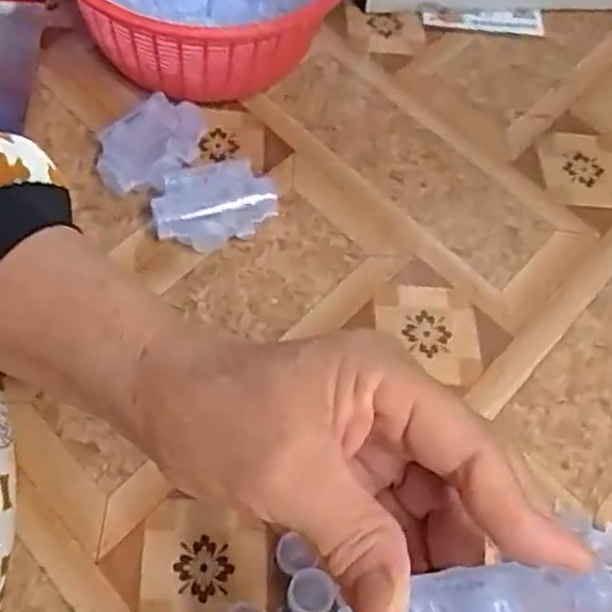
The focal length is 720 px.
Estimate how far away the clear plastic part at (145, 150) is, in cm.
43.7
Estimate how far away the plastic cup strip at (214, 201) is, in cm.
41.5
